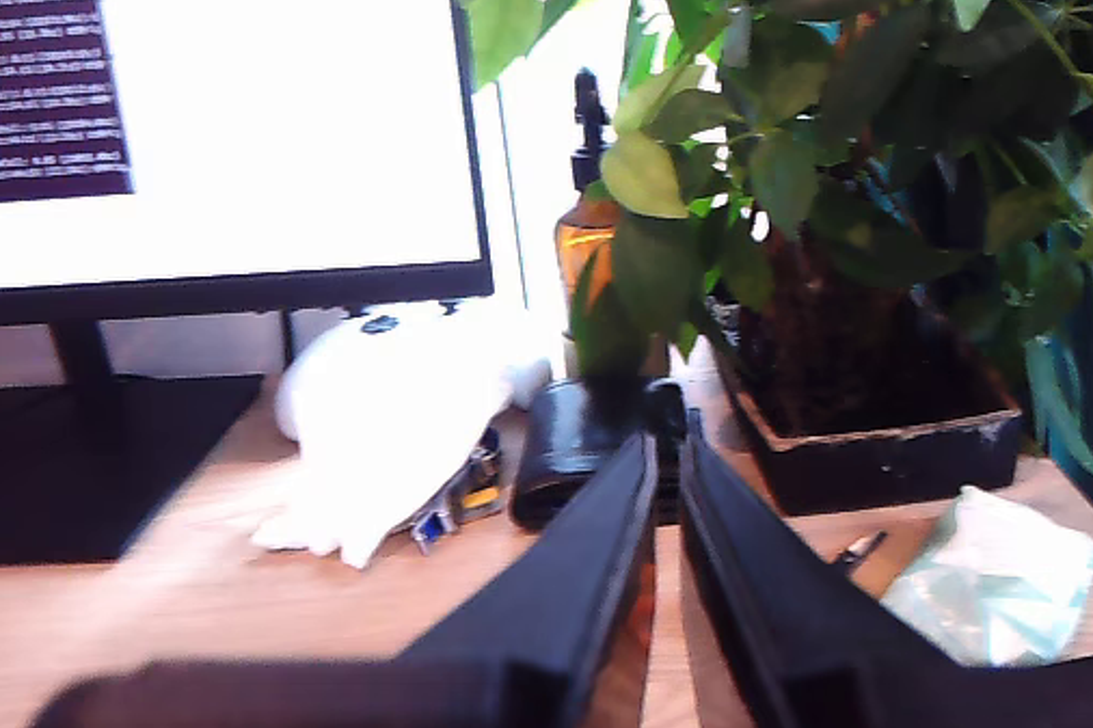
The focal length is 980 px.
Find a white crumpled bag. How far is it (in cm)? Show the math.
Location: (996, 580)
Edge pixels: (933, 531), (1073, 636)
Apparent size = sqrt((1073 - 933)^2 + (636 - 531)^2) = 175 px
Actual size ≈ 7.3 cm
Distance = focal length * actual size / apparent size = 980 * 7.3 / 175 = 40.9 cm
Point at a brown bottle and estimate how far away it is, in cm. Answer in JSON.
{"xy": [588, 243], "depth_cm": 53.2}
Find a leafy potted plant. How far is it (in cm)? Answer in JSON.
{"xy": [897, 102], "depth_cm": 39.5}
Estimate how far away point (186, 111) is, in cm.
43.7
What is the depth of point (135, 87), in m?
0.44
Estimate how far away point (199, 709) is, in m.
0.05
